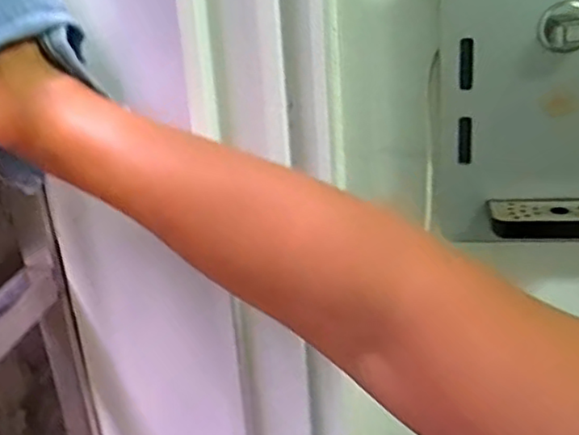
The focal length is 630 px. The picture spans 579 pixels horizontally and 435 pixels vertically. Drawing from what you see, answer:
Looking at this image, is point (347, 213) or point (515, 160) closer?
point (347, 213)

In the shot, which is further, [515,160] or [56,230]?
[515,160]

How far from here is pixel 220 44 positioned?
357 mm

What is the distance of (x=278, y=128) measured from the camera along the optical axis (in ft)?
1.171

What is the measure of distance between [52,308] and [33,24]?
8.26 inches

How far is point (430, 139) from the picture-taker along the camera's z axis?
895 millimetres

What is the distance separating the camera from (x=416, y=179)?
914 millimetres

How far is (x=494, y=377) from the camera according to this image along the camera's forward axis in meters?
0.238

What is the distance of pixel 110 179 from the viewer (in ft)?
1.063

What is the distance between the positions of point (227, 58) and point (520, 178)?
676 mm

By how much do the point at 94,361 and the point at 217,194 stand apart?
24.5cm

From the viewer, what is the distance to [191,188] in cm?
30.9

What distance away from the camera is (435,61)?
0.870m

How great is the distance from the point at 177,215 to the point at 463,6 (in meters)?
0.641

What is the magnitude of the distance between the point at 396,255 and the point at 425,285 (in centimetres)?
1.8

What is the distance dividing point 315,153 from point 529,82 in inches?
23.06

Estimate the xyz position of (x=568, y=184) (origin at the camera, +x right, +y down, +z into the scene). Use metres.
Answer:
(0.386, -0.046, 0.895)

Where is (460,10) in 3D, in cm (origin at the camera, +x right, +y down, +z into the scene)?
(22.2, -27.0, 82.2)

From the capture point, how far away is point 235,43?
13.79 inches

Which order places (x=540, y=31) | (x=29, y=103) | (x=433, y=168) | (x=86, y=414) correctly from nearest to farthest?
(x=29, y=103) < (x=86, y=414) < (x=540, y=31) < (x=433, y=168)

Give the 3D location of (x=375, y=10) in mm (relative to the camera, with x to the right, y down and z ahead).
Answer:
(118, -288, 874)

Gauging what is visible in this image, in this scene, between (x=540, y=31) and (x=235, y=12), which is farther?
(x=540, y=31)

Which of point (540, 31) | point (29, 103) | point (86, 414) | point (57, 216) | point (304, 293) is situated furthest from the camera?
point (540, 31)
